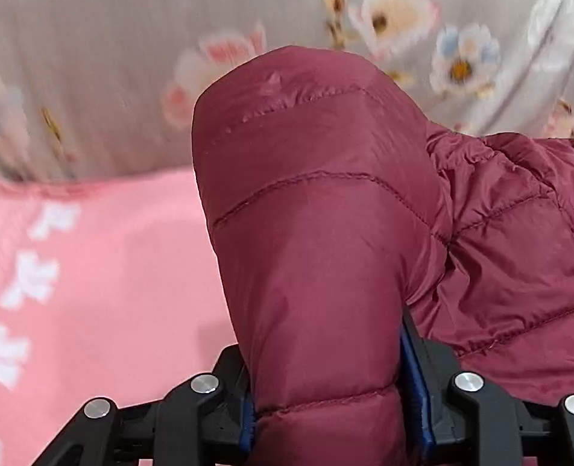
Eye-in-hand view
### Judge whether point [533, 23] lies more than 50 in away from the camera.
nope

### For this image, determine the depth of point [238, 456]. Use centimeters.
about 7.0 cm

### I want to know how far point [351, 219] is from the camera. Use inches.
about 4.0 in

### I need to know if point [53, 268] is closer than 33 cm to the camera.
nope

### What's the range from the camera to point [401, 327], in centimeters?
about 10.0 cm

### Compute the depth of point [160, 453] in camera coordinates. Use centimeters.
about 5.9 cm

